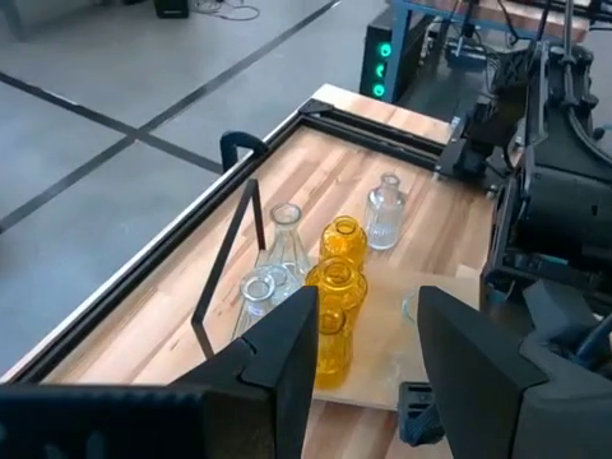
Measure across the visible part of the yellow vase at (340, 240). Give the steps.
True size ≈ 5.8 cm
Endpoints: (322, 235), (366, 247)
Size in the image = √((366 - 322)² + (247 - 235)²) = 46 px
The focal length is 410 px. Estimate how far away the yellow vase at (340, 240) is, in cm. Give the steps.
Distance = focal length × true size / size in the image = 410 × 5.8 / 46 = 51.7 cm
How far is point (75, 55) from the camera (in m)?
2.717
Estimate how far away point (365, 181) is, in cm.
79.9
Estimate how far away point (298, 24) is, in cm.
336.8
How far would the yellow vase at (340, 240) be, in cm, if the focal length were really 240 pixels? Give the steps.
Distance = focal length × true size / size in the image = 240 × 5.8 / 46 = 30.3 cm
